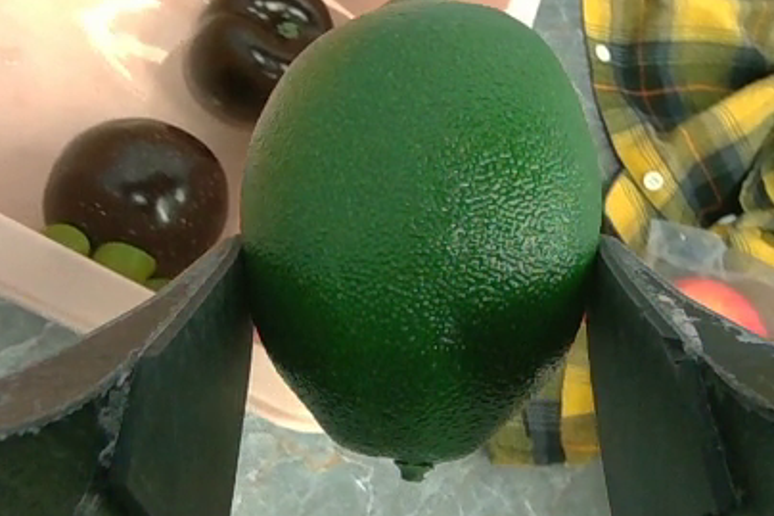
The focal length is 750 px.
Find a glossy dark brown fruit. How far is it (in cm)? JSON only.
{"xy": [135, 181], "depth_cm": 25.8}
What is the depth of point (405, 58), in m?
0.12
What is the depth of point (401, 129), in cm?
11.7
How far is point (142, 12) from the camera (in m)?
0.34
